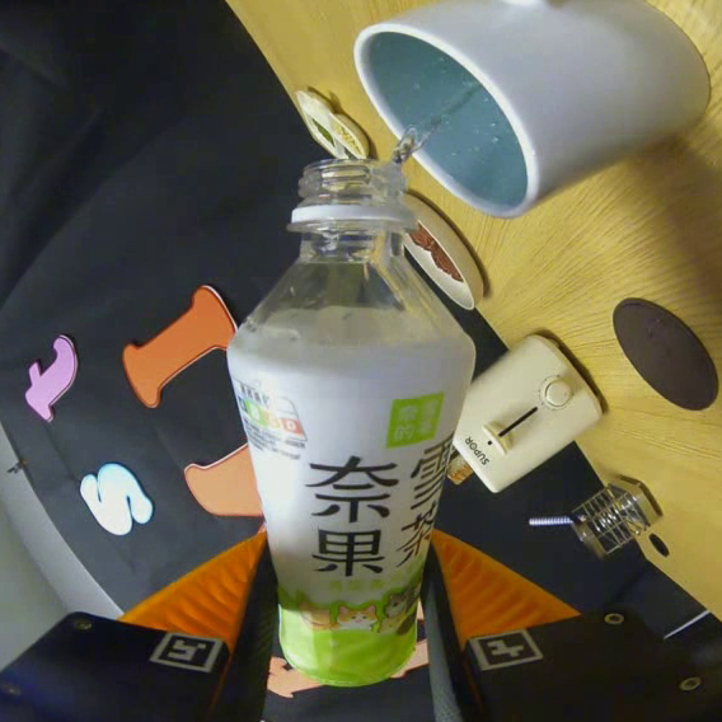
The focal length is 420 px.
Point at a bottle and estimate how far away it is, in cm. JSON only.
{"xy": [354, 350], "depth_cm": 7.8}
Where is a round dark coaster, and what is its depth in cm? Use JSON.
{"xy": [664, 350], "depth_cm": 19.7}
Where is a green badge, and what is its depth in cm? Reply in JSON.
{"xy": [416, 413], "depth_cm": 8.2}
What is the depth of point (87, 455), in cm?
92.3
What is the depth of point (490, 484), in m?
0.38
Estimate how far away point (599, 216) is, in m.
0.17
